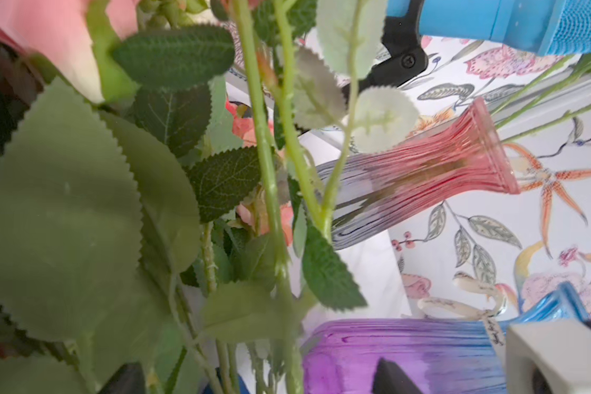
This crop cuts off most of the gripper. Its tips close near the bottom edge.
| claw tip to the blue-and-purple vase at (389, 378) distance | 3 cm |
